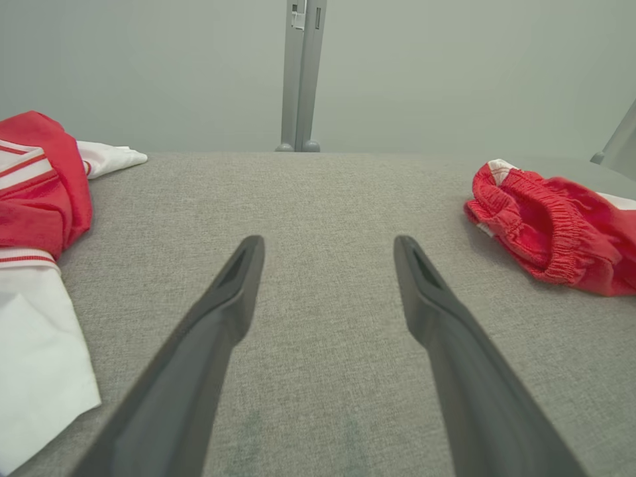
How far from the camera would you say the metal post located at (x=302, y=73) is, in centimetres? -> 64.3
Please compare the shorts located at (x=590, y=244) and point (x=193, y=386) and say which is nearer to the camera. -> point (x=193, y=386)
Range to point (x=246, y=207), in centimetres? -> 28.8
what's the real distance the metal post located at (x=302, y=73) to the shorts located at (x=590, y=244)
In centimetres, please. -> 58.5
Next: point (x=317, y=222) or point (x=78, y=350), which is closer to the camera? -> point (x=78, y=350)
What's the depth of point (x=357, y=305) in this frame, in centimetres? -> 21.8
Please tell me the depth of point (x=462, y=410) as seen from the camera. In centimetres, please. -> 6.2
